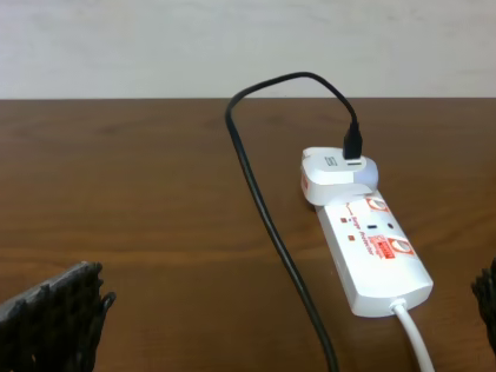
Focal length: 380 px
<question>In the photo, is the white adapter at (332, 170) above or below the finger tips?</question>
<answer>The white adapter at (332, 170) appears above the finger tips in the photo.</answer>
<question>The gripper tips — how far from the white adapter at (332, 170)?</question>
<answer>About 25.5 cm straight-line.</answer>
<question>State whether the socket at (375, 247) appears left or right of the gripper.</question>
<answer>From what I can see, right.</answer>
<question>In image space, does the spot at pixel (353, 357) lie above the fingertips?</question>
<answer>No.</answer>
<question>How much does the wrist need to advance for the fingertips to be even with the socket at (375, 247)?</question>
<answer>17.6 cm in the pointing direction.</answer>
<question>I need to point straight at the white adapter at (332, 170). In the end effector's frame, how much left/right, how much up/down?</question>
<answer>It's 4.3 cm to the right and 8.1 cm down.</answer>
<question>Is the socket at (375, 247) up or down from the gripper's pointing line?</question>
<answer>In the gripper's frame, the vertical direction toward the socket at (375, 247) is down.</answer>
